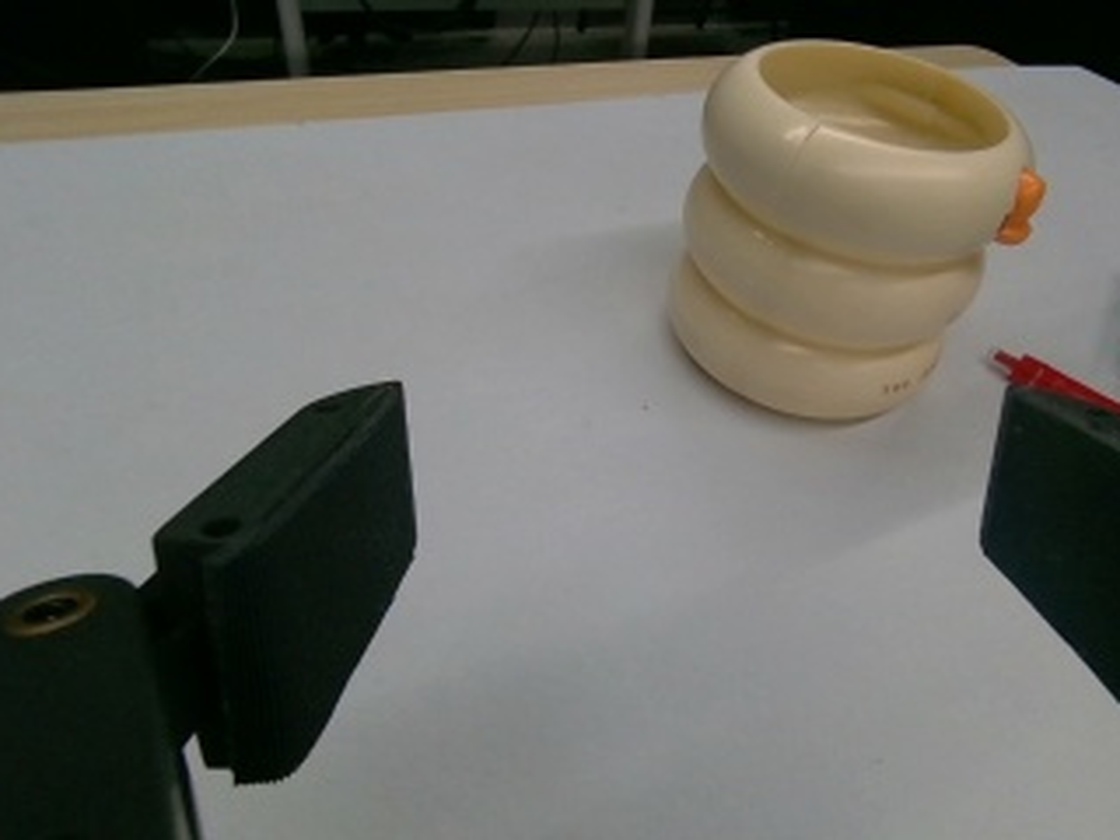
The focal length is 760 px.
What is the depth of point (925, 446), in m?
0.267
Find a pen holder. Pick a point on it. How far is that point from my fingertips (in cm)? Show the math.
Where the fingertips would meet: pixel (717, 471), depth ~ 11.4 cm
Pen holder: pixel (866, 180), depth ~ 20.3 cm
Ahead = object depth - fingertip depth = 20.3 - 11.4 = 8.9 cm
Right of the fingertips ~ 4.8 cm
Down from the fingertips ~ -7.2 cm
Straight-line distance = sqrt(ahead**2 + right**2 + down**2) = sqrt(8.9**2 + 4.8**2 + (-7.2)**2) = 12.4 cm
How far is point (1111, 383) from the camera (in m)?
0.310
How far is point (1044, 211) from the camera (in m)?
0.412
